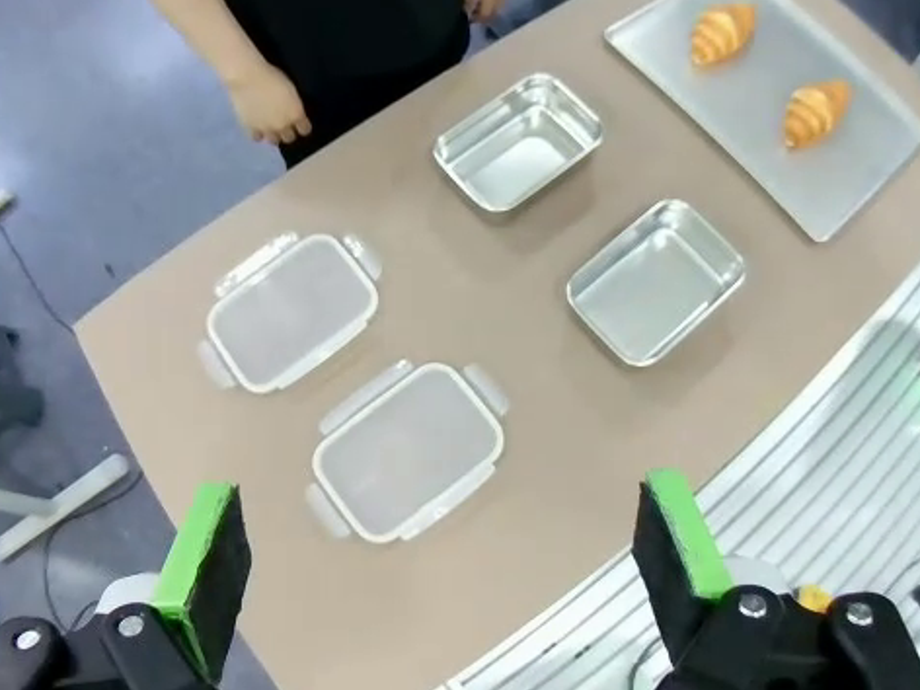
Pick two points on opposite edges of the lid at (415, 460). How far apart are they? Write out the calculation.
Physical size ~ 16.0 cm
Endpoints: (360, 392), (453, 508)
Apparent size = sqrt((453 - 360)**2 + (508 - 392)**2) = 149 px
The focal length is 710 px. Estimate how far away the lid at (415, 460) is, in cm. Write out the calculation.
Distance from the camera = focal length * physical size / apparent size = 710 * 16.0 / 149 = 76.2 cm
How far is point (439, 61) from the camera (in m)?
0.998
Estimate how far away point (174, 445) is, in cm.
75.5
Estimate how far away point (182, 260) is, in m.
0.837
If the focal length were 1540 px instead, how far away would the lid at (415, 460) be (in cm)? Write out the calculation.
Distance from the camera = focal length * physical size / apparent size = 1540 * 16.0 / 149 = 165.4 cm
